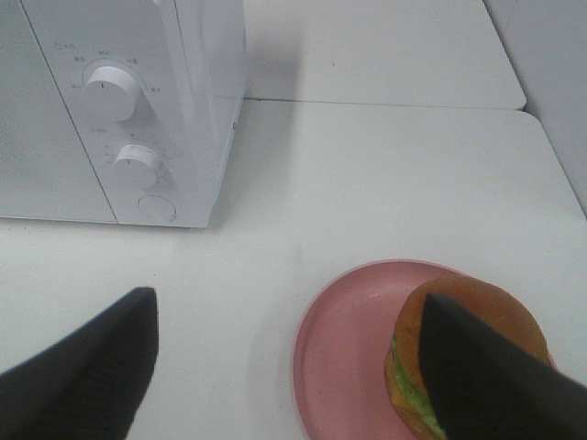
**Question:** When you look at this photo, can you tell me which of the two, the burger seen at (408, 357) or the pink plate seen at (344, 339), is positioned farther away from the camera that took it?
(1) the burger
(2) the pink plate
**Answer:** (2)

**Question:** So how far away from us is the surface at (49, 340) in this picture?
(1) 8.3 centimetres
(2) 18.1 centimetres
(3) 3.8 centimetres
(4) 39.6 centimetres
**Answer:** (4)

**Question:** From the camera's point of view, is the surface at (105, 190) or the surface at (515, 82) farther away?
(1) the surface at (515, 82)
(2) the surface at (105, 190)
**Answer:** (1)

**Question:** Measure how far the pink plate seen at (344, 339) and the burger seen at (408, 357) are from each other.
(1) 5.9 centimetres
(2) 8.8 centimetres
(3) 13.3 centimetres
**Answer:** (2)

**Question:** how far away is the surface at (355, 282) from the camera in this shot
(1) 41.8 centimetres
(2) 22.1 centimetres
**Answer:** (1)

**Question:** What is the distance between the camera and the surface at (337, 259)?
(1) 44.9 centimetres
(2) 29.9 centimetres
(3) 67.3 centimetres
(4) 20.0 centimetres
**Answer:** (1)

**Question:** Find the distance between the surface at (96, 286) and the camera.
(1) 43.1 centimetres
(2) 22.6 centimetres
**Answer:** (1)

